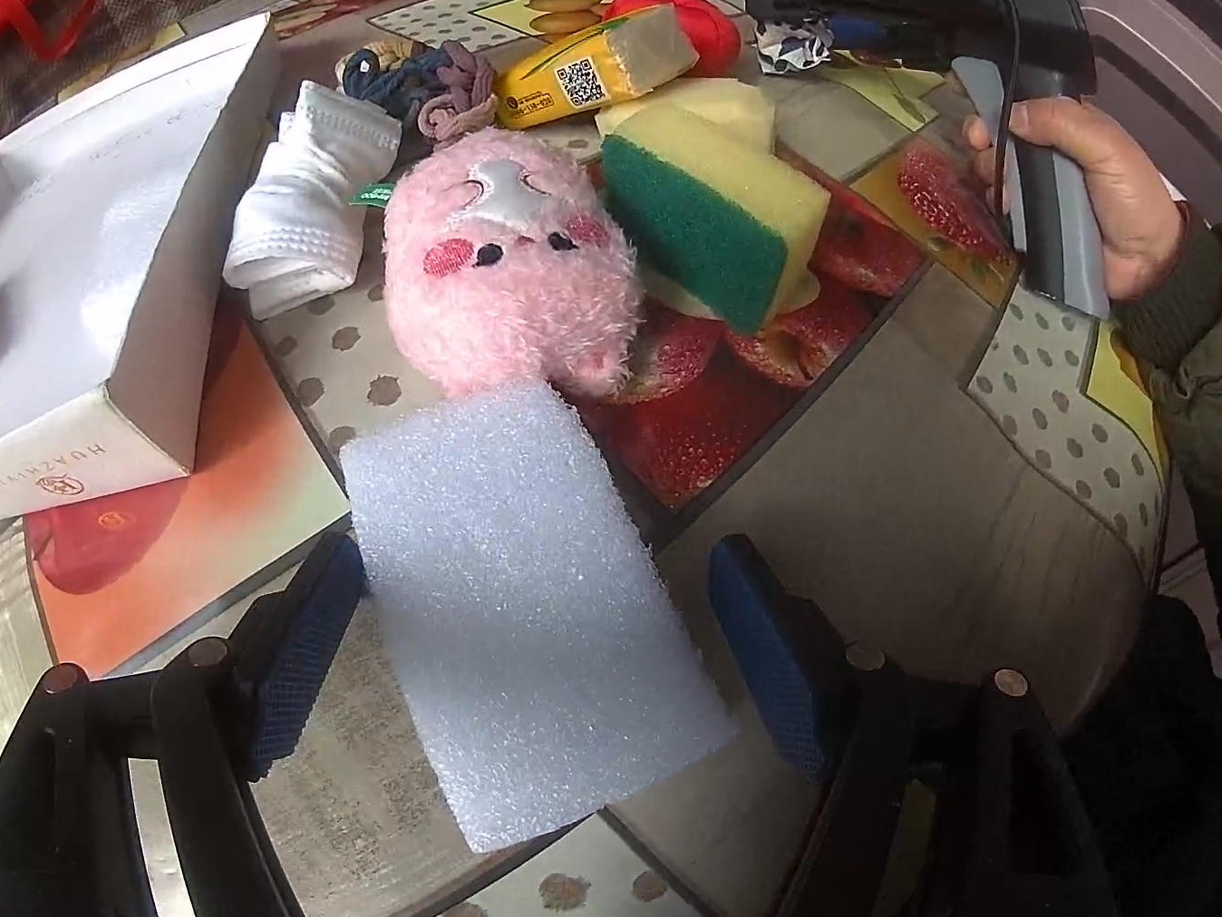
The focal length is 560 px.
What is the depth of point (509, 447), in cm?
11.5
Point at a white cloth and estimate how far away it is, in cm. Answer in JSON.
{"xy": [295, 248], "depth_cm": 14.0}
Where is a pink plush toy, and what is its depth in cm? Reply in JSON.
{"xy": [511, 277], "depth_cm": 11.5}
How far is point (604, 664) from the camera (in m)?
0.092
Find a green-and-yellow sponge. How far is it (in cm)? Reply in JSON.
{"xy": [712, 211], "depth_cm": 12.5}
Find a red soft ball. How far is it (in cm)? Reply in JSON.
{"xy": [708, 26], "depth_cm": 19.6}
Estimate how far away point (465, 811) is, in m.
0.080
